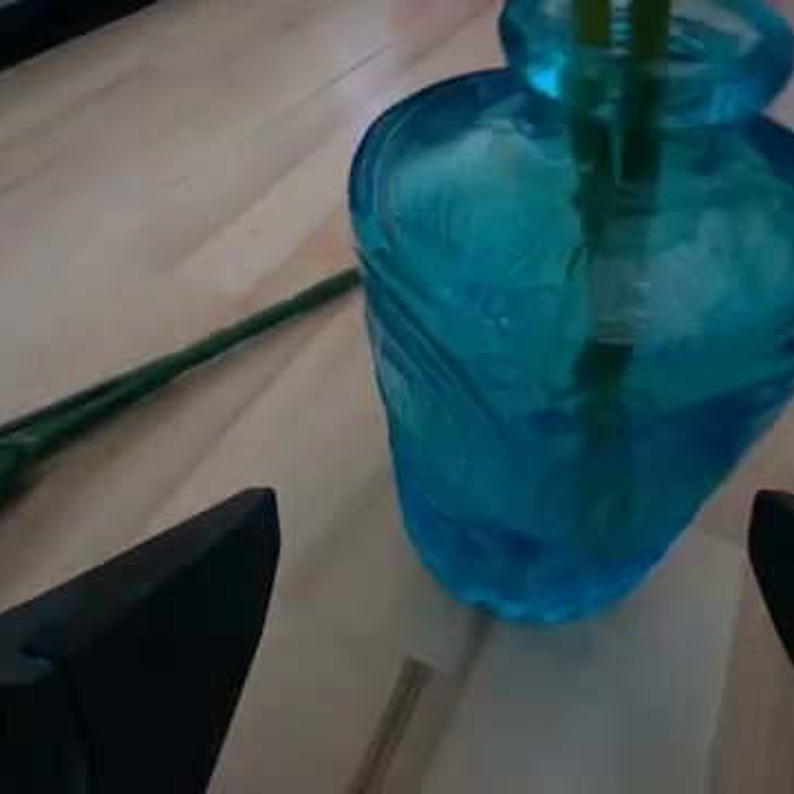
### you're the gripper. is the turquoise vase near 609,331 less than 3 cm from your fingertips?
No.

